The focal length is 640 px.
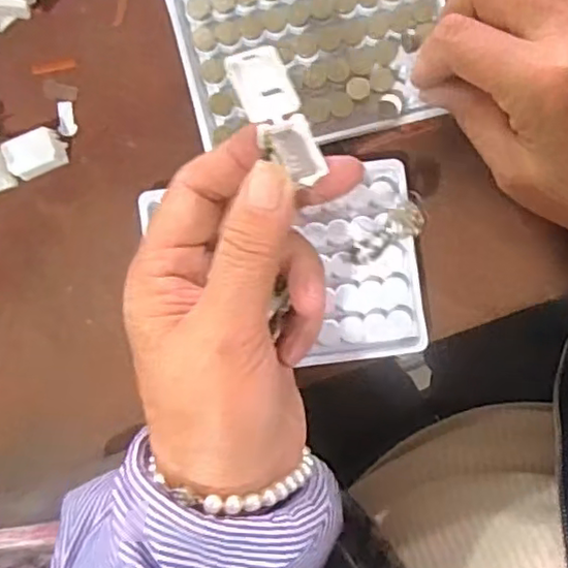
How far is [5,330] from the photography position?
1.128 ft

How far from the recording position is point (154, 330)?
244mm

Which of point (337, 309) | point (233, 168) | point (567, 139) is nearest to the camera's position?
point (567, 139)

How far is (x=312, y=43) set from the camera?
0.304 metres

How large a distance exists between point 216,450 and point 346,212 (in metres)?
0.133

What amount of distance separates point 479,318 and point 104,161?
20.3cm

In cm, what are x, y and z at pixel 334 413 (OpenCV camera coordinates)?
(4.6, 10.9, 55.3)

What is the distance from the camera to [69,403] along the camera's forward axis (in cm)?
34.2

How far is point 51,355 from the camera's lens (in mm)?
341

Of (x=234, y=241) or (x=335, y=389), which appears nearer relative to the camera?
(x=234, y=241)

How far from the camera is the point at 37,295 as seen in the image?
343 mm

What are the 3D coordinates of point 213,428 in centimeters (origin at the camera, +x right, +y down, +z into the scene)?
(-2.3, 5.0, 23.6)

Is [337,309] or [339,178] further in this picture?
[337,309]

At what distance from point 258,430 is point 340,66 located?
0.563 feet

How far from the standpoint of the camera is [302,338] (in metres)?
0.268

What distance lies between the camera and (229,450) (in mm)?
239

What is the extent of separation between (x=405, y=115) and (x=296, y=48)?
6.2 cm

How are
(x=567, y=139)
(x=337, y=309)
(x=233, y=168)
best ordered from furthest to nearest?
(x=337, y=309)
(x=233, y=168)
(x=567, y=139)

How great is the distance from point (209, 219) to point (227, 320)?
0.047 metres

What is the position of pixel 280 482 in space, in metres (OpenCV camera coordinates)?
(0.001, 0.075, 0.253)

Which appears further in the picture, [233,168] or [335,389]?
[335,389]

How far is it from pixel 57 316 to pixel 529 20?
0.852ft

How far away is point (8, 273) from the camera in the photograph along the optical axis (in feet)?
1.132
